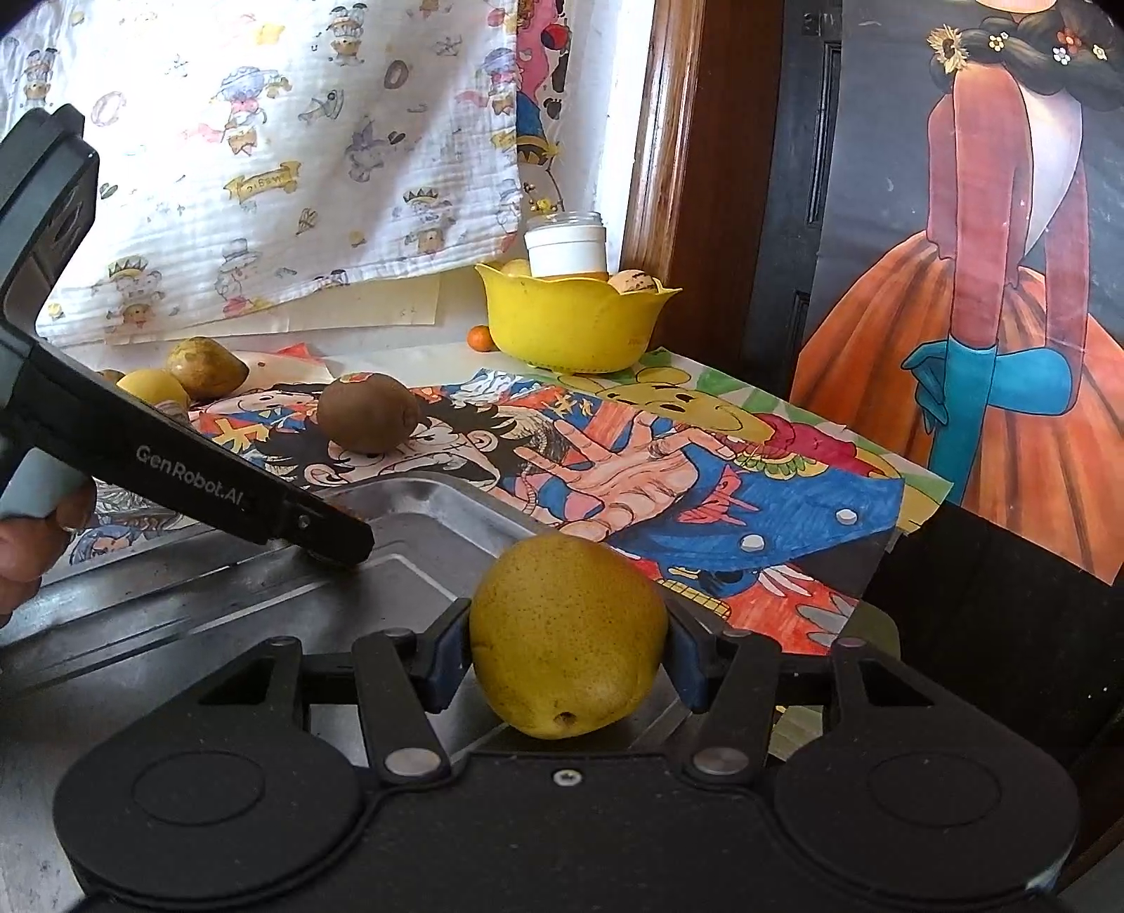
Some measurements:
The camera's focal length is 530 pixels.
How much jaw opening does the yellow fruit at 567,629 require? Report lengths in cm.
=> Roughly 4.6 cm
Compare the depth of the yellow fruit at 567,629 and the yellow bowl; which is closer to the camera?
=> The yellow fruit
